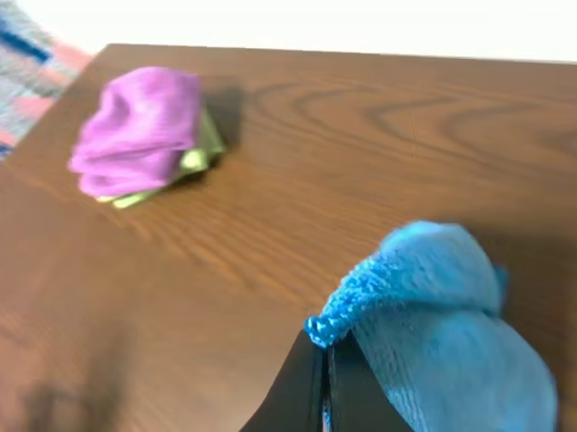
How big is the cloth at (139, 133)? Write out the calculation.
Physical size ≈ 18.6 cm
Edges: (106, 196), (174, 70)
Size in pixels = √((174 − 106)² + (196 − 70)²) = 143 px
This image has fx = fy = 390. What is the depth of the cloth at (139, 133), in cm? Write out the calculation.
Depth = focal length × physical size ÷ size in pixels = 390 × 18.6 ÷ 143 = 50.7 cm
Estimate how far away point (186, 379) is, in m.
0.383
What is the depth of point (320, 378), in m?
0.071
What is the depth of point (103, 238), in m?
0.533
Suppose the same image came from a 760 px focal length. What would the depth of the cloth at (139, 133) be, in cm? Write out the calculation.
Depth = focal length × physical size ÷ size in pixels = 760 × 18.6 ÷ 143 = 98.9 cm
